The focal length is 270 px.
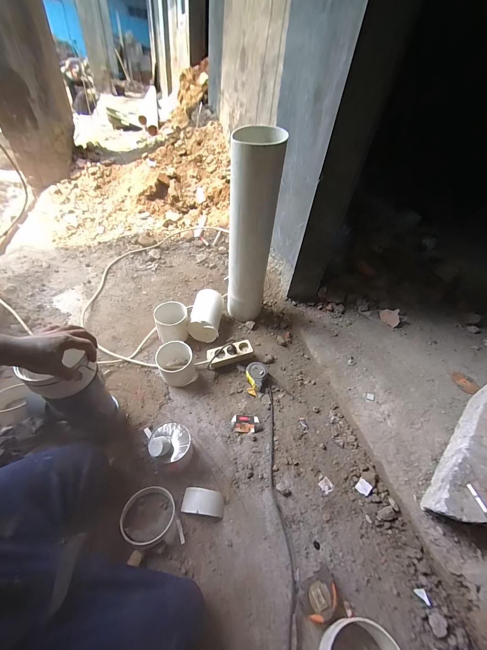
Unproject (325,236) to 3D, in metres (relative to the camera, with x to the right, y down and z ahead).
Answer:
(0.310, -0.333, 1.021)

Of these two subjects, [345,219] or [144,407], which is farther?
[345,219]

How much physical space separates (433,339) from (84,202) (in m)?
2.11

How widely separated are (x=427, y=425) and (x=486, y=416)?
0.14 metres

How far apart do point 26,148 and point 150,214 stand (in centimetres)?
87.6

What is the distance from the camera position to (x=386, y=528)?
0.66m

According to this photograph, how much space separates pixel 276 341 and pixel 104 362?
62.4 cm

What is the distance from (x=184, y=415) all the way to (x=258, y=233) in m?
0.60

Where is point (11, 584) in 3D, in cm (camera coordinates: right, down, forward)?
(-32.4, 36.2, 37.7)

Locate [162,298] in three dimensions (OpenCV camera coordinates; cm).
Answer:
(-35.9, -12.0, 120.3)

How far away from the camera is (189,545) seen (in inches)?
23.56

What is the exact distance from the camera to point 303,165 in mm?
918

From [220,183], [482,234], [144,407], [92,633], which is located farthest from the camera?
[220,183]

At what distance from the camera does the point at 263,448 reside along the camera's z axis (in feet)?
2.51

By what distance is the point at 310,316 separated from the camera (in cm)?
112.9

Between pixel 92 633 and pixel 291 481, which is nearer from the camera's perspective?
pixel 92 633

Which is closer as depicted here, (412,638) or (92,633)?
(92,633)

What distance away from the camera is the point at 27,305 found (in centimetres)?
107.2

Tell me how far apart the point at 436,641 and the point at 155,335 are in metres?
1.05

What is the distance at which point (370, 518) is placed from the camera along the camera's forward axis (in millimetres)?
670

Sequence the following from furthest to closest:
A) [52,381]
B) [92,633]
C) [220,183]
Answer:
[220,183]
[52,381]
[92,633]

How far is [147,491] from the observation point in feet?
2.14

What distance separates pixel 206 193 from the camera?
1.72 metres
